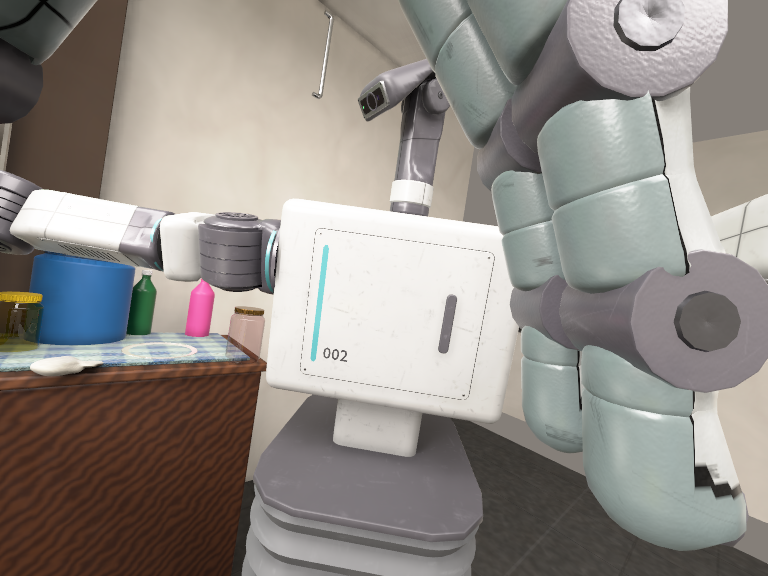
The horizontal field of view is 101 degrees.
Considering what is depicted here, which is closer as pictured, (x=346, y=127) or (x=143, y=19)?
(x=143, y=19)

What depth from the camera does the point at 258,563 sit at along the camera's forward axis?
0.39 m

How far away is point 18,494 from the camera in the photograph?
74.1cm

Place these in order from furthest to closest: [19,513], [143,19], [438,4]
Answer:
[143,19] → [19,513] → [438,4]

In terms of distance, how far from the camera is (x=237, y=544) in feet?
4.48

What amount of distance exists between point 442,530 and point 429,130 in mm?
520

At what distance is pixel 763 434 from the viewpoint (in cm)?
219.6

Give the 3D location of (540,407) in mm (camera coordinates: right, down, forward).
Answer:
(31, 23, 62)

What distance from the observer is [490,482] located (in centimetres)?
212.8

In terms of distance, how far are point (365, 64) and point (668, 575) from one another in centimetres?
323.1

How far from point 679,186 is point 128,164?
1.73 meters

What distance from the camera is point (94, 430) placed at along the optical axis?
2.690 feet

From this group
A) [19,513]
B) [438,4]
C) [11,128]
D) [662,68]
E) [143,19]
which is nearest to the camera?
[662,68]

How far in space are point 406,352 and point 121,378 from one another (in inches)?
32.90

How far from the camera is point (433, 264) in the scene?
1.379ft

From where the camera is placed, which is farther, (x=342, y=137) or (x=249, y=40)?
(x=342, y=137)

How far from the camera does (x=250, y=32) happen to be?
154.4cm

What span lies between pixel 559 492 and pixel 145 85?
10.489 ft

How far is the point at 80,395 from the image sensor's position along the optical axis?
0.80m

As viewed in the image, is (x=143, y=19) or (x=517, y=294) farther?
(x=143, y=19)

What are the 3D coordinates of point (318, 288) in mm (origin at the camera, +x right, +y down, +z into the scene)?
(-90, 1, 434)

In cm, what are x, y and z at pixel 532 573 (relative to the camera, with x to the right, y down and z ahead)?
(67.8, 130.3, 144.8)

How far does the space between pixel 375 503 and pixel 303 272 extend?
307 millimetres
